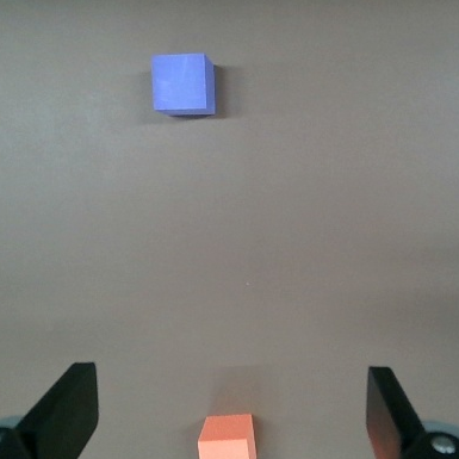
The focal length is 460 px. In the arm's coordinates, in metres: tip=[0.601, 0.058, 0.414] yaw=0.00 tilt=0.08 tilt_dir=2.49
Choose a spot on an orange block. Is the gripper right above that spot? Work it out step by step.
Orange block: pixel (228, 442)
Where the gripper would land: (275, 231)
Error right in the picture: about -0.057 m
Error up in the picture: about -0.249 m
Picture right, in the arm's axes = (cos(yaw), sin(yaw)) = (cos(0.00), sin(0.00)) = (1.000, 0.000)
Picture up, in the arm's axes = (-sin(yaw), cos(yaw)) = (0.000, 1.000)
Move = error right * picture right + error up * picture up = -0.057 * (1.000, 0.000) + (-0.249) * (0.000, 1.000) = (-0.057, -0.249) m
Target = tip + move = (0.601, 0.058) + (-0.057, -0.249) = (0.544, -0.191) m
Length of the move = sqrt((-0.057)^2 + (-0.249)^2) = 0.255 m
Lined up (within 0.02 m)? 0.255 >= 0.02, so no
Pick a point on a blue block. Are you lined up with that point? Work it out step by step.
Blue block: pixel (183, 76)
Where the gripper would land: (275, 231)
Error right in the picture: about -0.096 m
Error up in the picture: about 0.179 m
Picture right, in the arm's axes = (cos(yaw), sin(yaw)) = (cos(0.00), sin(0.00)) = (1.000, 0.000)
Picture up, in the arm's axes = (-sin(yaw), cos(yaw)) = (0.000, 1.000)
Move = error right * picture right + error up * picture up = -0.096 * (1.000, 0.000) + 0.179 * (0.000, 1.000) = (-0.096, 0.179) m
Target = tip + move = (0.601, 0.058) + (-0.096, 0.179) = (0.505, 0.237) m
Length of the move = sqrt((-0.096)^2 + 0.179^2) = 0.203 m
Lined up (within 0.02 m)? 0.203 >= 0.02, so no
